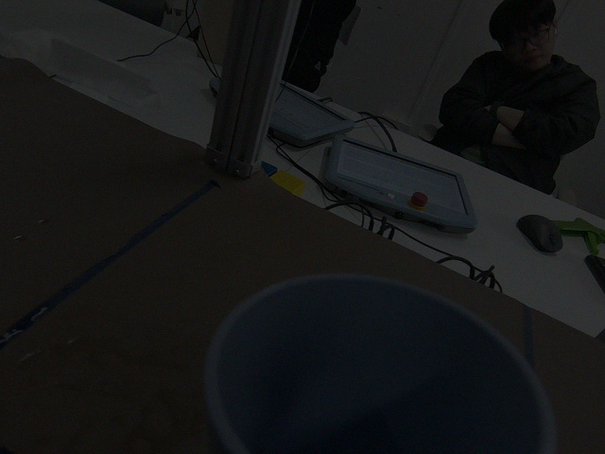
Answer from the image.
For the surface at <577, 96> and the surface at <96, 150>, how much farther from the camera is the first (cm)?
My estimate is 85.9 cm.
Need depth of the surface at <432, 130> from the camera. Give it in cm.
Approximately 161.1 cm.
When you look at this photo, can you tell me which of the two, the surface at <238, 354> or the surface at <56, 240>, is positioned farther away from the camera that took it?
Probably the surface at <56, 240>.
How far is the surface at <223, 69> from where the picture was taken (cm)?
Approximately 49.3 cm.
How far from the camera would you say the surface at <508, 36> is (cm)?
The surface at <508, 36> sits about 142.8 cm away.
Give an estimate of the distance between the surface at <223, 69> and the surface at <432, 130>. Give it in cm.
Somewhere around 126.4 cm.
